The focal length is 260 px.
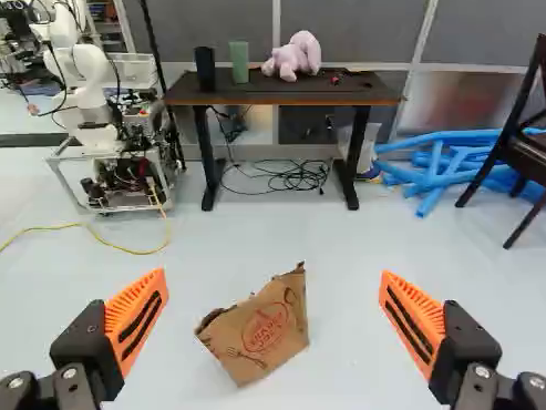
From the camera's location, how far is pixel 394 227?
4.803 feet

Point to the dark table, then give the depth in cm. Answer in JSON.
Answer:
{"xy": [325, 85], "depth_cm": 135.4}

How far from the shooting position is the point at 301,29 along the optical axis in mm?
1587

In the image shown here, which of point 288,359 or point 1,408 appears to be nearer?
point 1,408

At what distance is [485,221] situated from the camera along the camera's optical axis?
1506mm

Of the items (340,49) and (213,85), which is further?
(340,49)

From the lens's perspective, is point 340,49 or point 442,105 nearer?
point 340,49

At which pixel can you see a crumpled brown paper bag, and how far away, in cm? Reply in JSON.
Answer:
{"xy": [265, 330], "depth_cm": 82.6}

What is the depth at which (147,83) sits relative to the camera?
4.564 feet

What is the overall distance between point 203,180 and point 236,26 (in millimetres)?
941

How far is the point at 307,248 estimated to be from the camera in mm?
1334

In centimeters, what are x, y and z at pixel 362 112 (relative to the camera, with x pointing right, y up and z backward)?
(47.4, 48.9, -143.1)

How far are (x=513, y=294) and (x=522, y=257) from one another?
28.1cm

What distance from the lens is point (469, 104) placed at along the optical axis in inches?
73.26

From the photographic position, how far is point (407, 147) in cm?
197.2

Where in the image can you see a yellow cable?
(75,224)

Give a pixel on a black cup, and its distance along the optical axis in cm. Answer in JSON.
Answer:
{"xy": [205, 68], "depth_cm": 118.0}

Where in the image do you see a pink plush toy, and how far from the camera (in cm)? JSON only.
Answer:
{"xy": [295, 55], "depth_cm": 138.8}

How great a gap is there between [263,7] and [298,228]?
1.260 metres

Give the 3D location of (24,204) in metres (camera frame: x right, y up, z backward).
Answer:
(-1.536, 0.003, -1.611)

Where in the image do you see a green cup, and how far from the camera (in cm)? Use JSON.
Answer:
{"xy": [239, 60], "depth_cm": 130.0}

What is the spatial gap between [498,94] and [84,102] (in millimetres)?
2482

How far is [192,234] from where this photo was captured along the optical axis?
141.1 cm
